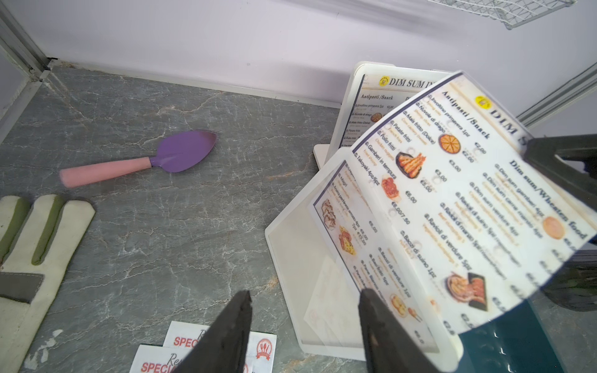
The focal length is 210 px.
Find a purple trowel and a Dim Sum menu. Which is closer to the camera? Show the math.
Purple trowel: pixel (185, 148), depth: about 37.4 cm
Dim Sum menu: pixel (488, 229), depth: about 14.4 cm
Depths: 14.4 < 37.4
Closer: Dim Sum menu
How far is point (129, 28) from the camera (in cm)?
39.0
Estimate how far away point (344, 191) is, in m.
0.188
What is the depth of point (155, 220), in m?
0.322
